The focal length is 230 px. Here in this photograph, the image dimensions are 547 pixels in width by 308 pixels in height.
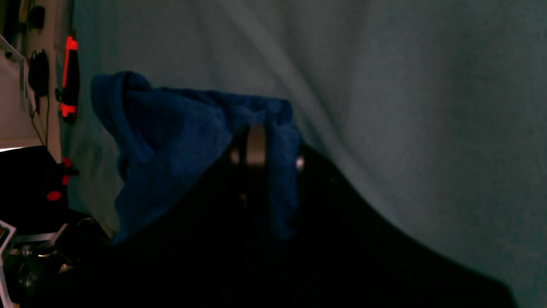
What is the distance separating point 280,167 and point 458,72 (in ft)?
0.227

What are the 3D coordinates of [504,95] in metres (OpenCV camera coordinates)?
(0.071, -0.018, 0.071)

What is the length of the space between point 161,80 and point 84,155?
27.8cm

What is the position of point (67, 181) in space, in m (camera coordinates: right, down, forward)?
(-0.405, 0.052, 0.454)

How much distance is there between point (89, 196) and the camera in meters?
0.376

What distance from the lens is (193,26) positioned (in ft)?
0.531

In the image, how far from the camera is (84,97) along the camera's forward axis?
0.344 m

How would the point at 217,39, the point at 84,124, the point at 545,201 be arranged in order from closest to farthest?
the point at 545,201 < the point at 217,39 < the point at 84,124

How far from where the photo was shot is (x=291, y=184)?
0.093 metres

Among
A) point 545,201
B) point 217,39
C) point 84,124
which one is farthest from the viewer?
point 84,124

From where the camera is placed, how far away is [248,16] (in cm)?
13.2

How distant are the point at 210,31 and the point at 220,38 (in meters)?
0.011

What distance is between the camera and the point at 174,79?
0.599 feet

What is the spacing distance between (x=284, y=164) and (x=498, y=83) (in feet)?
0.241

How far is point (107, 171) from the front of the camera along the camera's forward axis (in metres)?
0.308

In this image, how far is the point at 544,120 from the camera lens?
6.5 centimetres

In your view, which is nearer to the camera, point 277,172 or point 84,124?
point 277,172

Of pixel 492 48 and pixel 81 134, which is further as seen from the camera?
pixel 81 134

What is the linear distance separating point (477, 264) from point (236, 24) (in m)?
0.157

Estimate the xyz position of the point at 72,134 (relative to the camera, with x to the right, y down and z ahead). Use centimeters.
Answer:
(-35.2, -3.5, 40.6)

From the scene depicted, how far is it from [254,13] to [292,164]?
0.299ft

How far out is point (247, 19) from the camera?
132mm

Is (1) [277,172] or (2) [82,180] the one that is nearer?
(1) [277,172]
